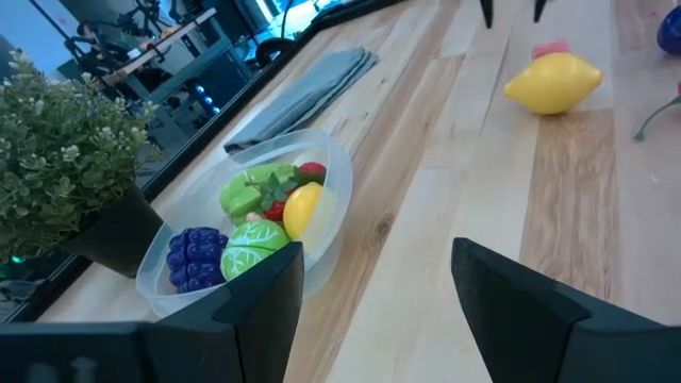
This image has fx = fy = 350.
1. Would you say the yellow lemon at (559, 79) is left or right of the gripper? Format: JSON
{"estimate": "right"}
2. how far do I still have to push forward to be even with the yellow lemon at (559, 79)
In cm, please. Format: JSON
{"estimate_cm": 16.6}
